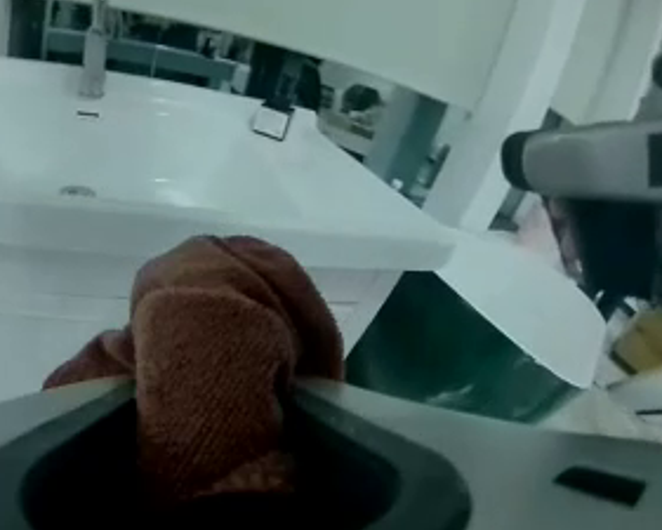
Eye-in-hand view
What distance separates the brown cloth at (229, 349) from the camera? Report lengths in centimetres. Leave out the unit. 8.9
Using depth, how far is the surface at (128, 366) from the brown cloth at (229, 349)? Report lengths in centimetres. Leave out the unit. 3.0
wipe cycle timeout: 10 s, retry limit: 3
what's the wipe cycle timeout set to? 10 s
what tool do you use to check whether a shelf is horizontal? A spirit level
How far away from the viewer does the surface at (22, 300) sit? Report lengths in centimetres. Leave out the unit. 30.6
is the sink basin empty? Yes, looks empty
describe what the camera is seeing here A brown textured cloth is bunched up in the foreground, over a dark opening in a pale surface. Behind it is a white sink with a metal faucet and a mirror strip along the back. On the right there's a dark green panel below a white surface, plus a grey and black object that's partly cut off.
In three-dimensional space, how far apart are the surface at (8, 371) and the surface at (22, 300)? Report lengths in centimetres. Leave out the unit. 16.1
